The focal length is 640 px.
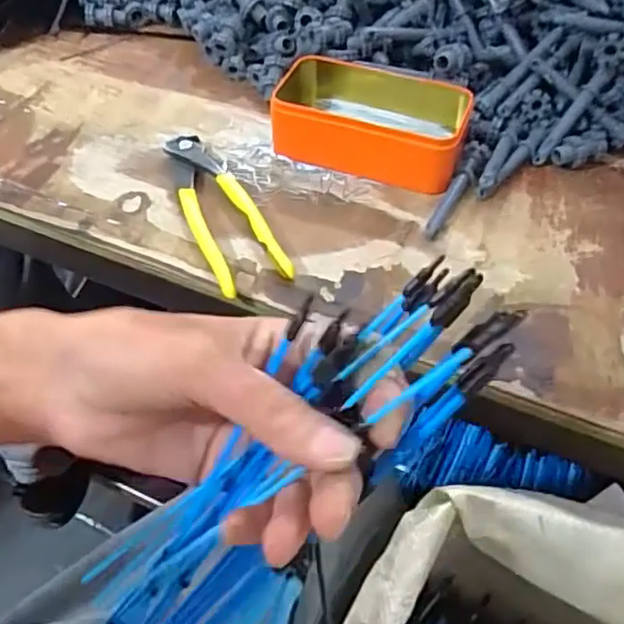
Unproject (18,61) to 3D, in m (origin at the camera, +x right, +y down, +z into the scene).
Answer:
(-0.274, -0.234, 0.581)

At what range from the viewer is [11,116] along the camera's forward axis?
53.0 centimetres

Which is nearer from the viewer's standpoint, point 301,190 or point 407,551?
point 407,551

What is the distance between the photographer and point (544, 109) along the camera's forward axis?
491mm

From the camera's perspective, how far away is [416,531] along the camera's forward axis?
354 millimetres

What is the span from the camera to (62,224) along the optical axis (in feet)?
1.485

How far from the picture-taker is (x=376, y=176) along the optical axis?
0.477 meters

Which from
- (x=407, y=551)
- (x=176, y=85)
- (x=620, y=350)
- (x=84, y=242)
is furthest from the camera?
(x=176, y=85)

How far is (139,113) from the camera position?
52.7cm

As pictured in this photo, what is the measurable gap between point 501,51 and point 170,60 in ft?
0.974

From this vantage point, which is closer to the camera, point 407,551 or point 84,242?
point 407,551

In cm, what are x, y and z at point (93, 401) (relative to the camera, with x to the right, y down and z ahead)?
(-8.1, 3.3, 24.0)

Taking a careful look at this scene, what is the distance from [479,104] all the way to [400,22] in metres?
0.100

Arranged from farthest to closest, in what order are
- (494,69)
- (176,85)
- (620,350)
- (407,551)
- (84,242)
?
(176,85) > (494,69) > (84,242) > (620,350) > (407,551)

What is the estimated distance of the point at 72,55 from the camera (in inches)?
23.04

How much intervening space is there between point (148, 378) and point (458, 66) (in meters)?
0.396

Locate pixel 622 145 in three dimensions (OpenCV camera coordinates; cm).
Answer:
(24.2, -13.0, 49.0)

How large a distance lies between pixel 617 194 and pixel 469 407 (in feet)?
0.703

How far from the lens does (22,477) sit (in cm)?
81.5

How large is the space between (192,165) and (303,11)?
0.557ft

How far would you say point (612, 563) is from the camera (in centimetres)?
34.7

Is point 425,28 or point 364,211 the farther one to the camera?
point 425,28

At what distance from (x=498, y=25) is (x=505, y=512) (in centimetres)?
37.9
